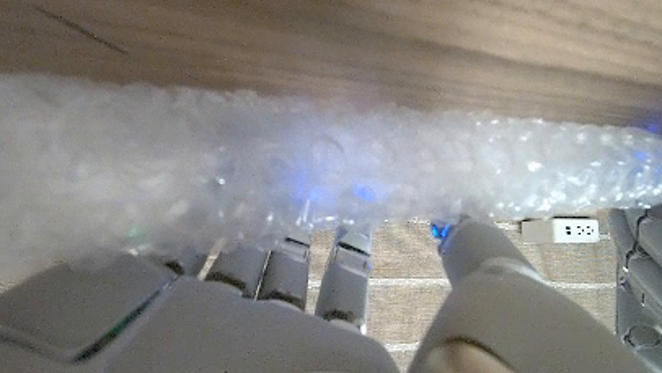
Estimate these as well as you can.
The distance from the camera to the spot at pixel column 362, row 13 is 7.7 centimeters.
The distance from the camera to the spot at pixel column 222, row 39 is 8.1 centimeters.
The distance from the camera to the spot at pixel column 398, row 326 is 64.5 centimeters.
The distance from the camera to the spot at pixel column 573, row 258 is 84.5 centimeters.
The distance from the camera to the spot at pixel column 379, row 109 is 11.3 centimeters.
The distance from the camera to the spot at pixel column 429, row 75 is 10.3 centimeters.
